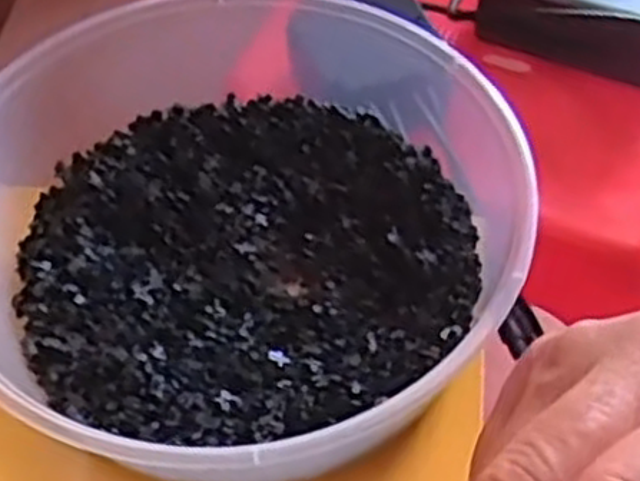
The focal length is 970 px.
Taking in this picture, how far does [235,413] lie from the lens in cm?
39.5

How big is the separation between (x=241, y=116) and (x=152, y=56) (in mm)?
50

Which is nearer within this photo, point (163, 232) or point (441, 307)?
point (441, 307)

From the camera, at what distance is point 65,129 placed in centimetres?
47.1

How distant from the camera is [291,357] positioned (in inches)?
16.54

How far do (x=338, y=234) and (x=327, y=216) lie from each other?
0.036 ft

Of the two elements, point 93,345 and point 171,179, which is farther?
point 171,179

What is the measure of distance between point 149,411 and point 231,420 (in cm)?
3.3

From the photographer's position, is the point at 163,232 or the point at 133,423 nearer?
the point at 133,423

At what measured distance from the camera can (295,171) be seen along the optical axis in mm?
480

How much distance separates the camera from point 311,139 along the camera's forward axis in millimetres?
484

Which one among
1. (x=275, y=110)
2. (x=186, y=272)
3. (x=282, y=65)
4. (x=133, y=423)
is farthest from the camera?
(x=282, y=65)

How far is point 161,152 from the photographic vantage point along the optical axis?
19.00 inches

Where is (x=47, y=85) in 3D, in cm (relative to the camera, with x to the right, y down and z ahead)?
(-12.2, -6.9, 45.7)

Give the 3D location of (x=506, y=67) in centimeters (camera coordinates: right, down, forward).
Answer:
(11.9, -11.0, 61.8)

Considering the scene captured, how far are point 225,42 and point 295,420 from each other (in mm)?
197

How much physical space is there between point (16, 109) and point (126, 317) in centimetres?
10.6

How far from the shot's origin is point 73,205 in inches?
18.03

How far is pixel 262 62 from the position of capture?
0.612 m

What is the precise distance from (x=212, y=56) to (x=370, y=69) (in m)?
0.078

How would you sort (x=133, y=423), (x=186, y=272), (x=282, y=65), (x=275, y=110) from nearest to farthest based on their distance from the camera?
(x=133, y=423), (x=186, y=272), (x=275, y=110), (x=282, y=65)

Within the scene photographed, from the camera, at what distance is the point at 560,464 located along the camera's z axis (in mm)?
163

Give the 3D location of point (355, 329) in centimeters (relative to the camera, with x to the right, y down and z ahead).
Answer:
(1.6, 4.0, 42.9)
